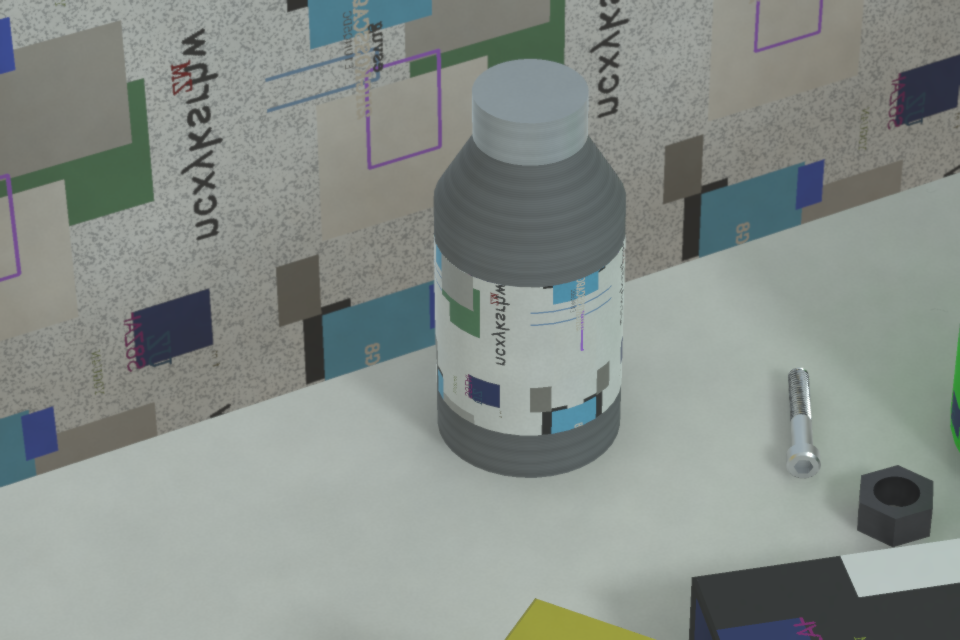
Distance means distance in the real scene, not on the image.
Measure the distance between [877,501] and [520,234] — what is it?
0.392 feet

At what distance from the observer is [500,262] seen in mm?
818

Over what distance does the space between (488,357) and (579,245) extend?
0.04m

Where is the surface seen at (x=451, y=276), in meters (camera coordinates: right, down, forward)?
(-0.007, -0.011, 0.833)

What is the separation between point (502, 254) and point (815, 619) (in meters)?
0.12

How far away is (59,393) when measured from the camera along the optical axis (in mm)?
1251

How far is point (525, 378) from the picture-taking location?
84.0cm

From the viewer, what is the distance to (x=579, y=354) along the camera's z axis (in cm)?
83.9

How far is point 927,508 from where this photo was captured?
2.737 ft

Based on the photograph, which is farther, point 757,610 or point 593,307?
point 593,307

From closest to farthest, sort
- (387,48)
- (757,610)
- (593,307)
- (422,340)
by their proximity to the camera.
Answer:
(757,610), (593,307), (387,48), (422,340)

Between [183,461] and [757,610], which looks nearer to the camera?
[757,610]

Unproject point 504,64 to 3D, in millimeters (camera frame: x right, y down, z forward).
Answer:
(6, -66, 825)

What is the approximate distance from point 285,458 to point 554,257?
10.4 cm

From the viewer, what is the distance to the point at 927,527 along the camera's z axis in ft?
2.75

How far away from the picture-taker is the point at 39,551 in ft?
2.75

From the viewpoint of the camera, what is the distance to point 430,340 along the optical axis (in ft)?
4.37
